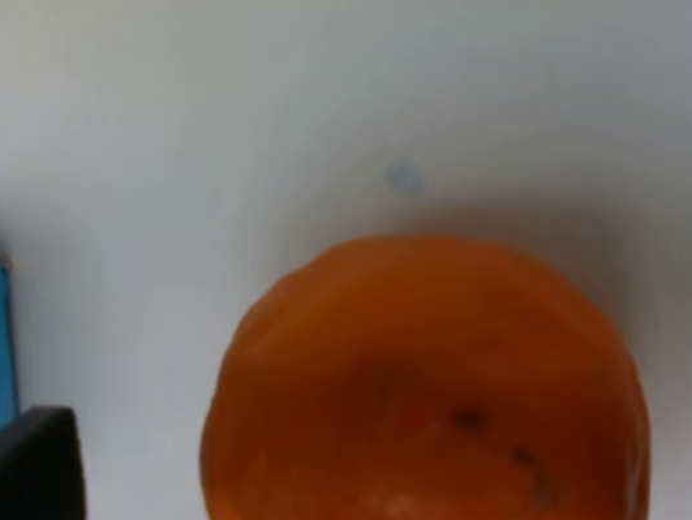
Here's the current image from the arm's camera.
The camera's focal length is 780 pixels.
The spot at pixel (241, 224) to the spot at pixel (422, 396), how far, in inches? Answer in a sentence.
The estimated distance from the spot at pixel (422, 396) to the spot at pixel (241, 224) is 3 in.
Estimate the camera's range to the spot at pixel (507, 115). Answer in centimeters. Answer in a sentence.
In this image, the depth of the spot at pixel (507, 115) is roughly 15 cm.
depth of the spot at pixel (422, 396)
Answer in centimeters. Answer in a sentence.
From the viewpoint of this photo, the spot at pixel (422, 396) is 11 cm away.
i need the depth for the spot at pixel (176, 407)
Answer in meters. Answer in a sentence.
Looking through the camera, the spot at pixel (176, 407) is about 0.18 m away.
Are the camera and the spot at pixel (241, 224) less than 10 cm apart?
nope
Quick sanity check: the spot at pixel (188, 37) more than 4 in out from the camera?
yep
